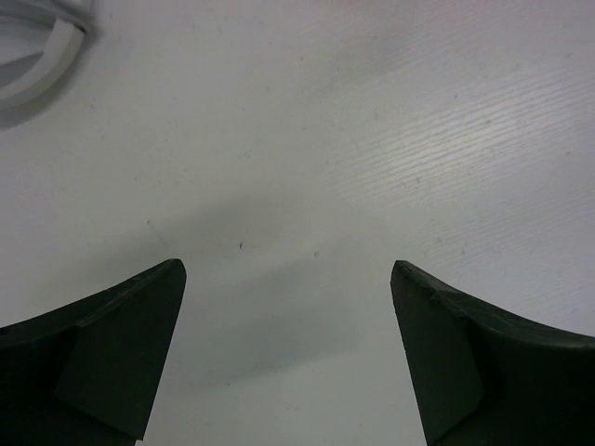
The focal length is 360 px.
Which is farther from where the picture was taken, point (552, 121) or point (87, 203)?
point (87, 203)

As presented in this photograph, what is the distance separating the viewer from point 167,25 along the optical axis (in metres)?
0.25

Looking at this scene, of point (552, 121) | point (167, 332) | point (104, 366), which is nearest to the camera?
point (104, 366)

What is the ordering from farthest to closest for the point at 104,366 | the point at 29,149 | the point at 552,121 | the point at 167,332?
1. the point at 29,149
2. the point at 552,121
3. the point at 167,332
4. the point at 104,366

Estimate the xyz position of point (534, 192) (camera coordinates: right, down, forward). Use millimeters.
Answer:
(157, -24, 241)

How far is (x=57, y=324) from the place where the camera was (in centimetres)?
8.1

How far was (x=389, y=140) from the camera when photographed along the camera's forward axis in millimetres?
245

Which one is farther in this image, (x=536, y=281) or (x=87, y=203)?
(x=87, y=203)

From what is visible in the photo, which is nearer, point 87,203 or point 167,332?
point 167,332

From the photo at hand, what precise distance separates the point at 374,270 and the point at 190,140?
0.521ft

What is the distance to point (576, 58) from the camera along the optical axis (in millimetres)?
231

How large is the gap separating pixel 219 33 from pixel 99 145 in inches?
4.62

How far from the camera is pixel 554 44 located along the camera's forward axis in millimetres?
231

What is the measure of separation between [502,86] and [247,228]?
0.640 feet

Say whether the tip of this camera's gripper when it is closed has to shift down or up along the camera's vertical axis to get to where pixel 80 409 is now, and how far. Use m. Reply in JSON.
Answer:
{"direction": "down", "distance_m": 0.024}

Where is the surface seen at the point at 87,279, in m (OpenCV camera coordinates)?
(-0.160, 0.039, 0.272)

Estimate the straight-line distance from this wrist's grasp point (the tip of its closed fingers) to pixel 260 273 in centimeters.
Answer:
11.5

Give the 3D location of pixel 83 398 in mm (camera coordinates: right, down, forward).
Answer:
(-49, 39, 82)

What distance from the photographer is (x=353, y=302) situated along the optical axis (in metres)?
0.26

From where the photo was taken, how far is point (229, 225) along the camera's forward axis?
260 mm

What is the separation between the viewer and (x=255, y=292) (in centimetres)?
26.3

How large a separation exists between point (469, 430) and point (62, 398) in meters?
0.09

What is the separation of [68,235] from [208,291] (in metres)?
0.12

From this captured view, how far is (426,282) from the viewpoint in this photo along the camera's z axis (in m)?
0.12

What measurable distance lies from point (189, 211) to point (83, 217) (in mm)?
82

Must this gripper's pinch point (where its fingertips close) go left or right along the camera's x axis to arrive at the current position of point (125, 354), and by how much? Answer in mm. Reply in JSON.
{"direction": "left", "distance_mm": 43}

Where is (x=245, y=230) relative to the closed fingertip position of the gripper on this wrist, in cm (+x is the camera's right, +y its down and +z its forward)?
(-3.3, -1.4, 10.9)
